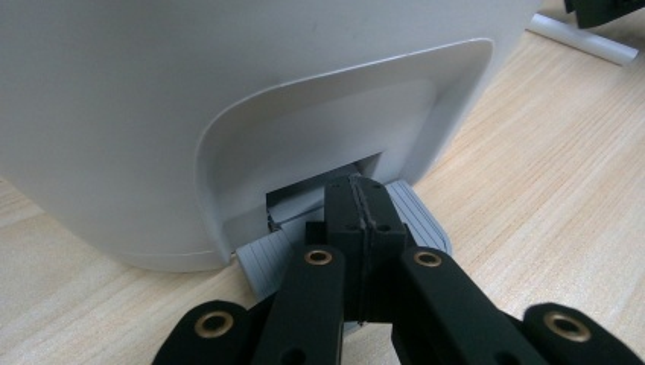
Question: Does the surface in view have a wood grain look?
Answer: Yes, it has a light wood grain.

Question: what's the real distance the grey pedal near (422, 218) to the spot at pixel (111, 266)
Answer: Going straight from the grey pedal near (422, 218) to the spot at pixel (111, 266) covers 104 mm.

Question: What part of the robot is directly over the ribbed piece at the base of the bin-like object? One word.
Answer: Gripper

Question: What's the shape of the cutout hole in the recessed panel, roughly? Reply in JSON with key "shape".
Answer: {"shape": "rectangular"}

